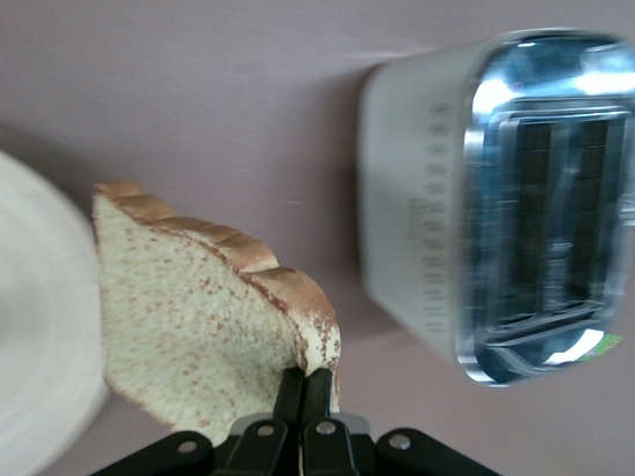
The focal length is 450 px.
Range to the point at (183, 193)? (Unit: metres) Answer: The estimated depth of the point at (183, 193) from the camera is 0.388 metres.
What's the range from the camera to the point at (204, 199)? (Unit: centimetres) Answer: The depth of the point at (204, 199) is 39.5 centimetres.
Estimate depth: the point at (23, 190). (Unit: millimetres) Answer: The point at (23, 190) sits 319 millimetres from the camera.
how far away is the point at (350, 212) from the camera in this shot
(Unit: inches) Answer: From where the picture was taken, the point at (350, 212) is about 17.4 inches away.
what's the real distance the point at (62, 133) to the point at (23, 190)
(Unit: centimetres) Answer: In the real scene, the point at (62, 133) and the point at (23, 190) are separated by 5.7 centimetres, point to point.
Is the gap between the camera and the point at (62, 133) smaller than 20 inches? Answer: yes
